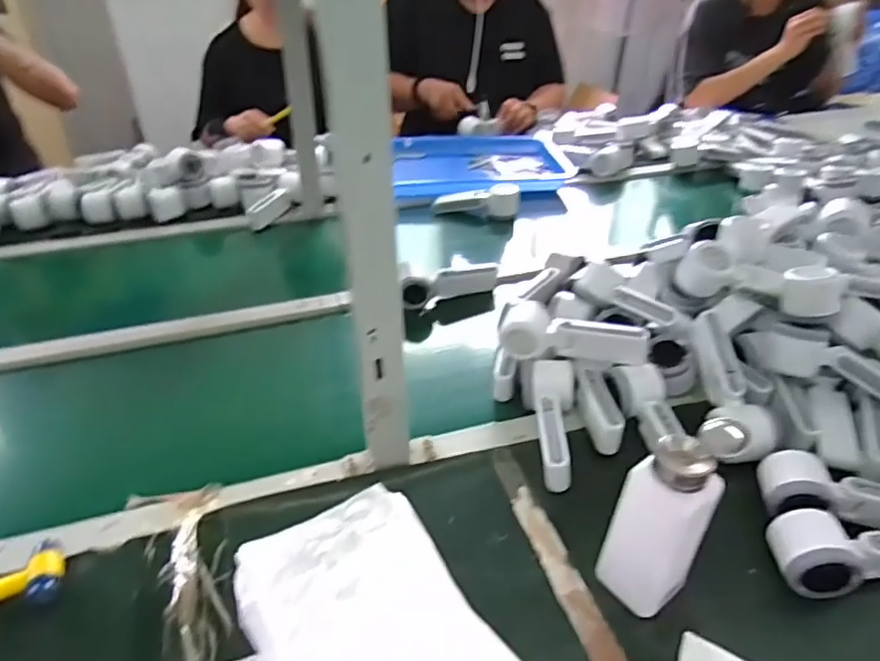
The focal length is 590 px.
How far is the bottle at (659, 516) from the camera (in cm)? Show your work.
Edges: (694, 438), (623, 604)
Actual size ≈ 14.4 cm
Size in pixels = √((694 - 623)² + (604 - 438)²) = 181 px
Depth = focal length × actual size / size in pixels = 590 × 14.4 / 181 = 46.9 cm
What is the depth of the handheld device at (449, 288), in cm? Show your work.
Edges: (401, 294), (497, 276)
Actual size ≈ 14.9 cm
Size in pixels = √((497 - 401)² + (294 - 276)²) = 98 px
Depth = focal length × actual size / size in pixels = 590 × 14.9 / 98 = 89.7 cm
